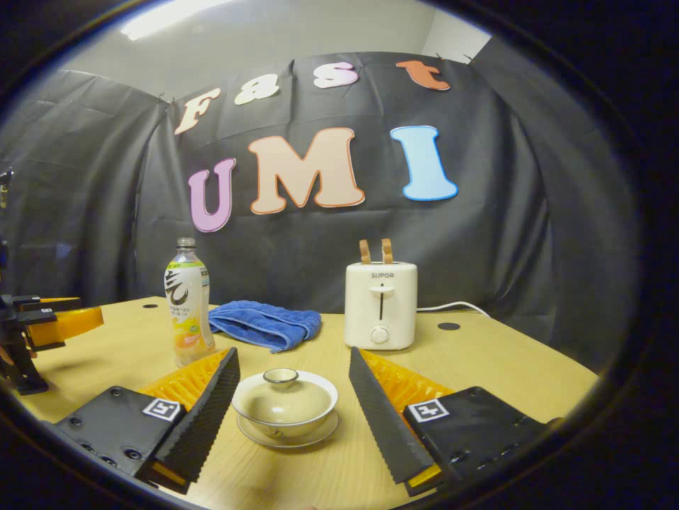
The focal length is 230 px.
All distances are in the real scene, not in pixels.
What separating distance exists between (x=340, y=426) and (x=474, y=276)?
0.616m

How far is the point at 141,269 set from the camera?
0.847 metres

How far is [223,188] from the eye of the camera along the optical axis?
0.809 meters

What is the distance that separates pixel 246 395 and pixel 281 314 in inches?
15.03

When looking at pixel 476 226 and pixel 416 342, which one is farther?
pixel 476 226

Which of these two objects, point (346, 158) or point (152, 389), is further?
point (346, 158)

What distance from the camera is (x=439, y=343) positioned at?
415 mm

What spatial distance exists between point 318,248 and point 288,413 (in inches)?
25.37

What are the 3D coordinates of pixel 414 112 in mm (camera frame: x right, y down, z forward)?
(315, -613, 682)

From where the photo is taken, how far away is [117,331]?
0.322 metres

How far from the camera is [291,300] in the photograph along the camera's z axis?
0.777 meters

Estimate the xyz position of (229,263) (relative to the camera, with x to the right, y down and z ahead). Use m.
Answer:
(-0.427, 0.038, 0.811)

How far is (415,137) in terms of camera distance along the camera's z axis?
2.230 feet

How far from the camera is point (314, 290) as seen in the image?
76.2 cm

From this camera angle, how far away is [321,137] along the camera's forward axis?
750 millimetres

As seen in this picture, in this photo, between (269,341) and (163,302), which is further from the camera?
(163,302)

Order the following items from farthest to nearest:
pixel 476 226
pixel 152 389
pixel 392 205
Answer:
pixel 392 205 > pixel 476 226 > pixel 152 389

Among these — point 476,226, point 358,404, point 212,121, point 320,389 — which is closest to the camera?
point 320,389

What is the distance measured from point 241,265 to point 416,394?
0.830 m

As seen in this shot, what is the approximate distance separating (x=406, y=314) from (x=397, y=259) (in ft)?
1.077

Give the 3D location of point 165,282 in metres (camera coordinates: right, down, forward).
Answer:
(-0.245, 0.044, 0.253)

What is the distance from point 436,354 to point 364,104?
0.959m

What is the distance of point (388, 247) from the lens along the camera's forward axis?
1.641 feet
